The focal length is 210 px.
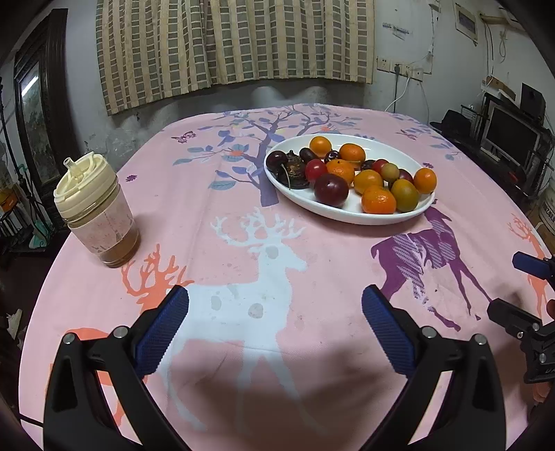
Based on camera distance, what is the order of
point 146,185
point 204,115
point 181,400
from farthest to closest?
point 204,115, point 146,185, point 181,400

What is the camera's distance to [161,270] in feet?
0.651

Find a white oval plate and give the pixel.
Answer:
(350,210)

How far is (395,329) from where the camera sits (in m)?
0.071

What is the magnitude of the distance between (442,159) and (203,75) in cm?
90.3

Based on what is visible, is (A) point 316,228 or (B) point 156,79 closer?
(A) point 316,228

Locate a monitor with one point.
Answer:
(513,133)

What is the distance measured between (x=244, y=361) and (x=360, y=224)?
18.9cm

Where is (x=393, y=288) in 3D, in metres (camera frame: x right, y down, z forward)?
(0.113, 0.057, 0.175)

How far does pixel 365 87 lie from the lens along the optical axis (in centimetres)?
90.3

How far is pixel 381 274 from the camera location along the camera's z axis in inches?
7.37

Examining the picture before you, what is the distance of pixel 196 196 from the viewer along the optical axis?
289 millimetres

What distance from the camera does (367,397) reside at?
10.8cm

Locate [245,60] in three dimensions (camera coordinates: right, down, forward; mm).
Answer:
(-128, -733, 714)

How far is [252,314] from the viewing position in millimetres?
168

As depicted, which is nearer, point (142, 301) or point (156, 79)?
point (142, 301)

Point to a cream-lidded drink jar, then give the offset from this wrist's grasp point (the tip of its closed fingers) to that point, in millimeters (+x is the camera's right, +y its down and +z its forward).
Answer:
(95, 215), offset (-178, -48, 26)

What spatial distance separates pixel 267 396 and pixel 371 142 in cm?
41.5

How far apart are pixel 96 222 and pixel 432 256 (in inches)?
14.28

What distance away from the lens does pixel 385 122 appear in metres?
0.546
